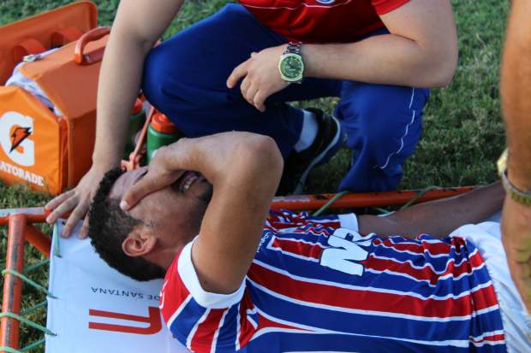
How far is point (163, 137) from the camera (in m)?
2.74
